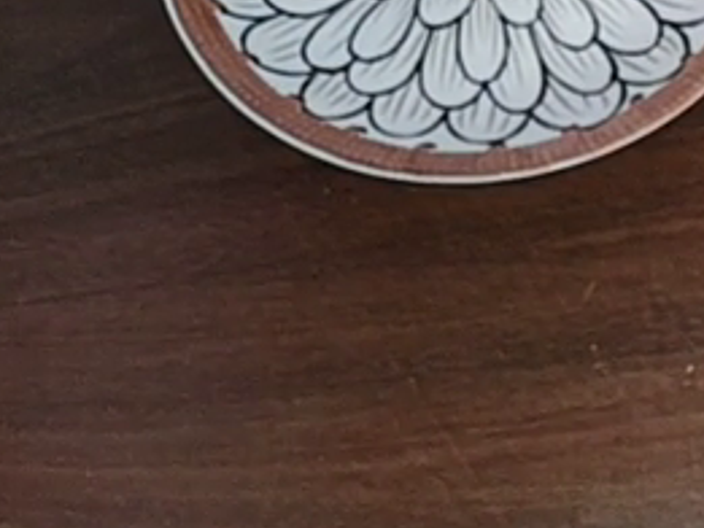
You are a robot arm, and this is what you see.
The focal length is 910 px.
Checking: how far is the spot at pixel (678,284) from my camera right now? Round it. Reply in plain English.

In camera coordinates, the spot at pixel (678,284) has a depth of 27cm.

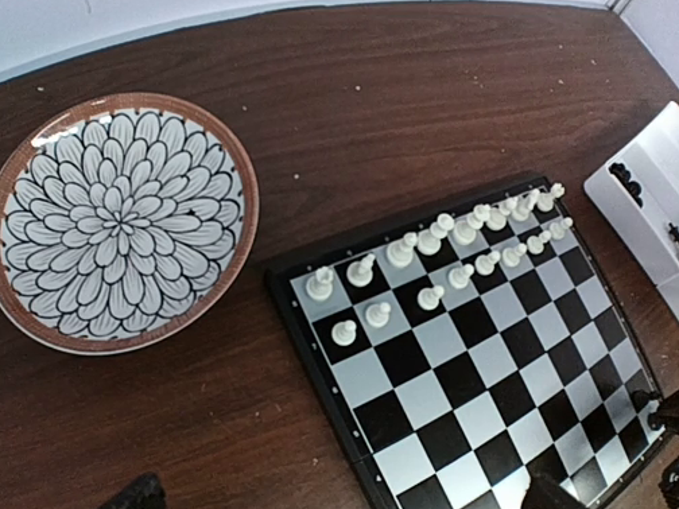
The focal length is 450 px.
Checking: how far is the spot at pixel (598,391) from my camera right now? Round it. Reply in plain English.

In camera coordinates, the spot at pixel (598,391) has a depth of 32cm.

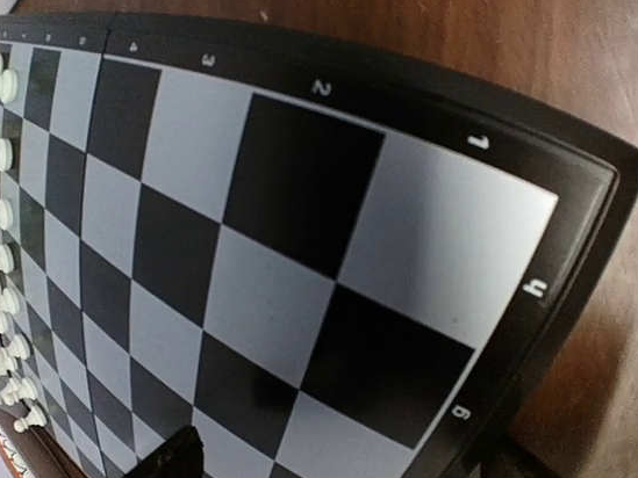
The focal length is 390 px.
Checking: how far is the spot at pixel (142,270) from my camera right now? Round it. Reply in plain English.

In camera coordinates, the spot at pixel (142,270) has a depth of 11cm.

